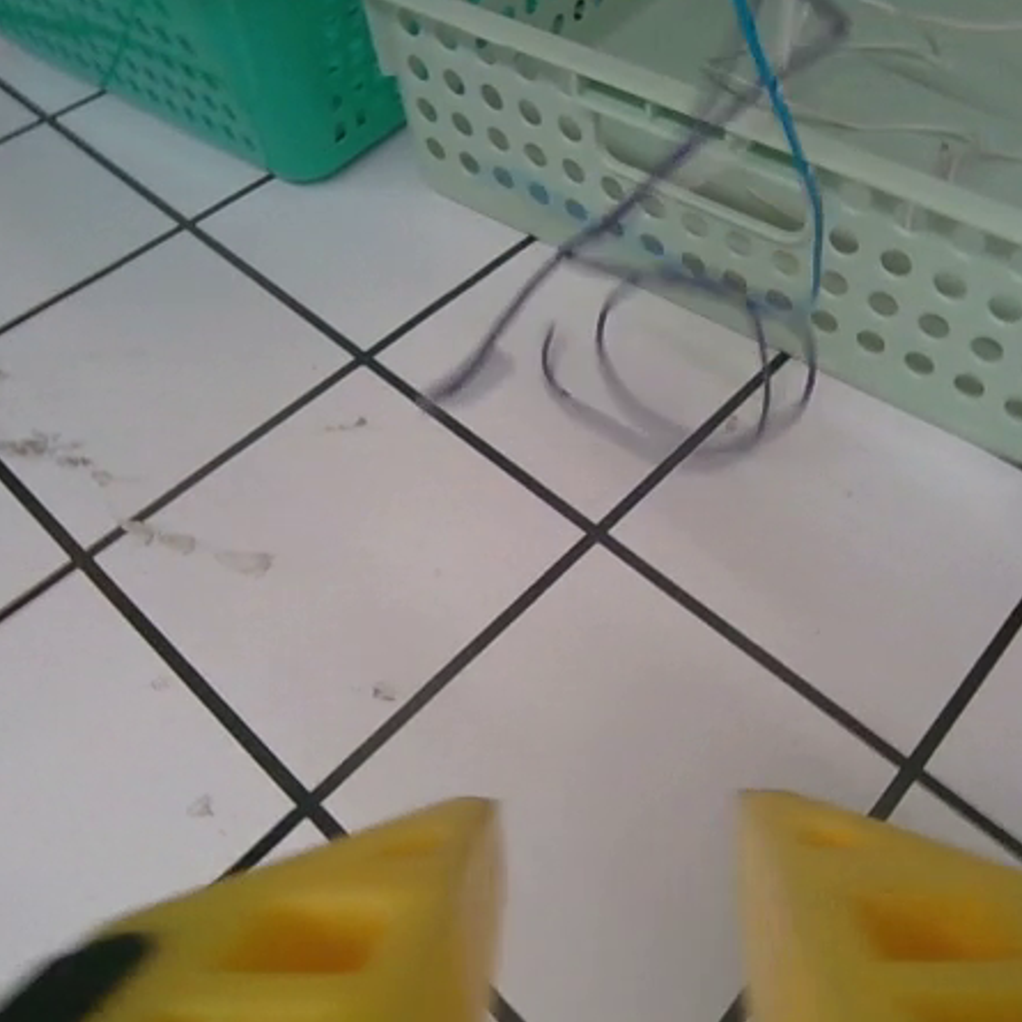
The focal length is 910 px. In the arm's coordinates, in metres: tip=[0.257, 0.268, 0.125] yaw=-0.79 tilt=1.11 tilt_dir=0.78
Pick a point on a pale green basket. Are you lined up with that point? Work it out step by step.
Pale green basket: pixel (947, 313)
Spot straight below the gripper: (616, 1016)
Error right in the image ≈ 0.089 m
Error up in the image ≈ 0.154 m
Image right, in the arm's axes = (cos(yaw), sin(yaw)) = (cos(-0.79), sin(-0.79)) = (0.704, -0.710)
Image up, in the arm's axes = (-sin(yaw), cos(yaw)) = (0.710, 0.704)
Move = error right × image right + error up × image up = 0.089 × (0.704, -0.710) + 0.154 × (0.710, 0.704) = (0.172, 0.045) m
Goal = tip + move = (0.257, 0.268) + (0.172, 0.045) = (0.429, 0.313) m
Distance to move = √(0.172² + 0.045²) = 0.178 m
Lined up (within 0.02 m)? 0.178 ≥ 0.02, so no
